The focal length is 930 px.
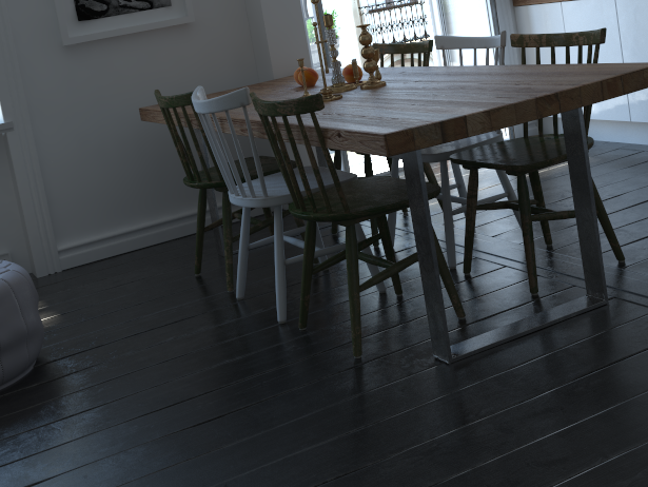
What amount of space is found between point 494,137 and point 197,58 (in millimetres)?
1748

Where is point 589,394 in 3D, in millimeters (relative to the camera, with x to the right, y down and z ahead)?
(666, 374, 2479)

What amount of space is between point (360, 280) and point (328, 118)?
2.95 feet

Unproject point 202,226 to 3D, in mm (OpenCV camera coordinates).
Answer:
(-521, -74, 3988)

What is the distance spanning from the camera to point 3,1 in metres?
4.14

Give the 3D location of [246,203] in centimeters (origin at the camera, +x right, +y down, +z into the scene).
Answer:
(-28, -14, 331)

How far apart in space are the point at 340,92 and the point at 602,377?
1.55 metres

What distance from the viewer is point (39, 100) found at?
4329mm

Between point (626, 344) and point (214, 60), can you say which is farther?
point (214, 60)

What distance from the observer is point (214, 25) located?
469 cm

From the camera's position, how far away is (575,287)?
3.21m

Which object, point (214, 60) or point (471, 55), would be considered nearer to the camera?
point (214, 60)

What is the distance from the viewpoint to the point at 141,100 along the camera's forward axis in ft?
15.0

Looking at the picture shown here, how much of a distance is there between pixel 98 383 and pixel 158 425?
0.45 metres

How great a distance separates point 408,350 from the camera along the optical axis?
9.59 feet

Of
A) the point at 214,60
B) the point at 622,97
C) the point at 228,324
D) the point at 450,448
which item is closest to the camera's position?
the point at 450,448

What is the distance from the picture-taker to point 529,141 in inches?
135

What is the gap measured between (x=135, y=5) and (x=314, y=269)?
6.62ft

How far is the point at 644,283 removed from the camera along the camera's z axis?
124 inches

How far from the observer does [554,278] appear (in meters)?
3.32

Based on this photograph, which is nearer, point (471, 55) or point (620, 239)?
point (620, 239)

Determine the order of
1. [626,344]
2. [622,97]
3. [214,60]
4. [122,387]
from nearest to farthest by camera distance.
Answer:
[626,344], [122,387], [214,60], [622,97]

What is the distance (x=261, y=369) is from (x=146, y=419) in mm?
403
